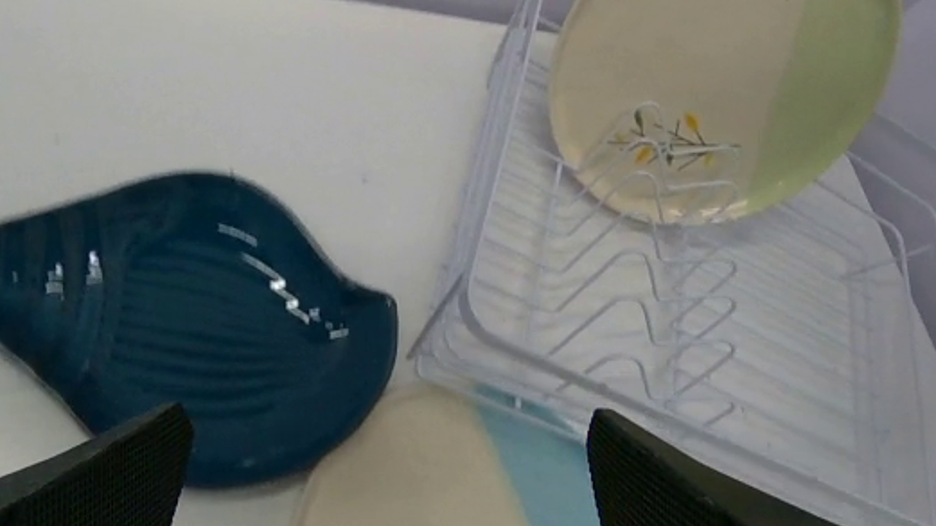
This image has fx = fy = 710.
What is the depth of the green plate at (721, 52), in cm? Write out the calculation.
Actual span ≈ 19.2 cm
Edges: (556, 62), (891, 62)
Apparent span = 891 - 556 = 335 px
Depth = focal length * actual span / apparent span = 710 * 19.2 / 335 = 40.7 cm
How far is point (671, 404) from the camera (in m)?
0.468
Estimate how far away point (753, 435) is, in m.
0.489
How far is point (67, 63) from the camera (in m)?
0.385
